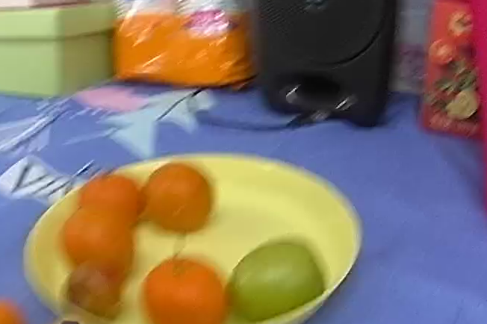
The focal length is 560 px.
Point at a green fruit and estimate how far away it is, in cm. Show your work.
Position in the image: (275, 281)
Endpoints: (230, 299), (317, 260)
Span in the image = √((317 - 230)² + (299 - 260)²) = 95 px
True span ≈ 4.6 cm
Distance from the camera = focal length × true span / span in the image = 560 × 4.6 / 95 = 27.1 cm
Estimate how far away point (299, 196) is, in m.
0.366
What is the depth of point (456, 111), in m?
0.440
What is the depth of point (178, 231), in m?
0.346
